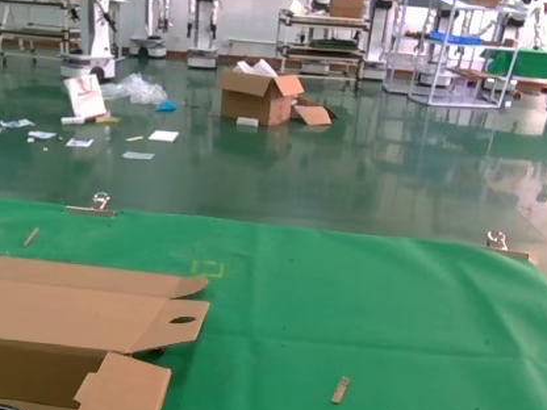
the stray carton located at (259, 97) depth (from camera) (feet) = 13.4
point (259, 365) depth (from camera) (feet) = 1.5
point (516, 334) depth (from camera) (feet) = 1.8
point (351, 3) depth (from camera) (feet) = 18.3
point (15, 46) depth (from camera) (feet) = 19.3
